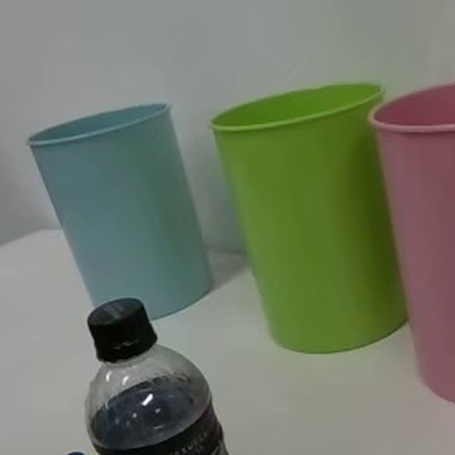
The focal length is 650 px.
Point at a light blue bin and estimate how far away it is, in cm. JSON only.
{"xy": [126, 204], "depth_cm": 70.0}
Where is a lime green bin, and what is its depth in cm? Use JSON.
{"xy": [308, 189], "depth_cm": 54.8}
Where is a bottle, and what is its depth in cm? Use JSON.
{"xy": [156, 429], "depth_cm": 33.5}
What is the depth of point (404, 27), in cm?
60.8
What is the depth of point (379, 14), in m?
0.617
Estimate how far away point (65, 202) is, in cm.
70.4
